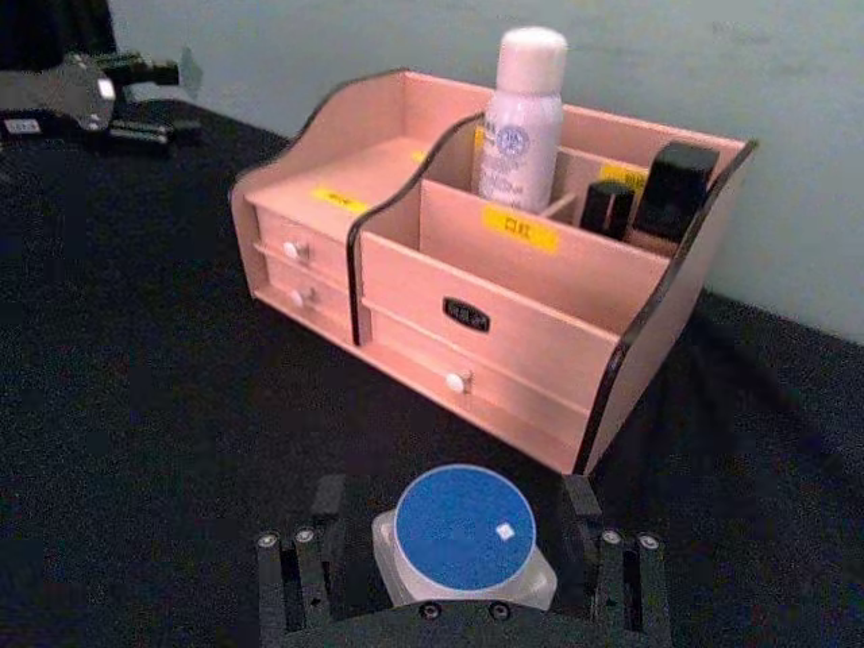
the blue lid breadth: 5.2 cm
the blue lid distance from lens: 19.9 cm
